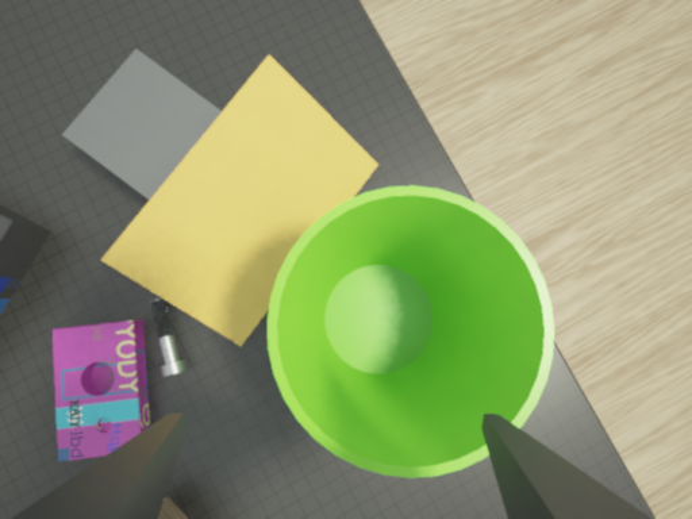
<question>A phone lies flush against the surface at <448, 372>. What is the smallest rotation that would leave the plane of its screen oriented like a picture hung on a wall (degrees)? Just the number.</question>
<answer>8</answer>
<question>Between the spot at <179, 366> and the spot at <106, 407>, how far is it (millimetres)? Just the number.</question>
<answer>39</answer>
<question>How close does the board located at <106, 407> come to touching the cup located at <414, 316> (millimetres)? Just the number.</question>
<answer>89</answer>
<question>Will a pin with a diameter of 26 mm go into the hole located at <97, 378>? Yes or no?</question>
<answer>no</answer>
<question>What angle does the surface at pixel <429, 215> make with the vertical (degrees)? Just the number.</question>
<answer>8</answer>
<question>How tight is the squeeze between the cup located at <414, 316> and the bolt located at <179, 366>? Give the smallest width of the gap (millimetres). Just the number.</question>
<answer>68</answer>
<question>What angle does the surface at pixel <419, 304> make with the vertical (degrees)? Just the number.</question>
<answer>90</answer>
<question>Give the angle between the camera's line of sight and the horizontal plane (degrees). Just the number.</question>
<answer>84</answer>
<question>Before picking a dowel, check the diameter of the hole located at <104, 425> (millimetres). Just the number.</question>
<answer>7</answer>
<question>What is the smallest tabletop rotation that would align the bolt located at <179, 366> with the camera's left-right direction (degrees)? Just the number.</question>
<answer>74</answer>
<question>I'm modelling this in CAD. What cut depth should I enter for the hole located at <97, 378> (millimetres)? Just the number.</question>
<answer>9</answer>
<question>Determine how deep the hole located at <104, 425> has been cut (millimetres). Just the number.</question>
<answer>3</answer>
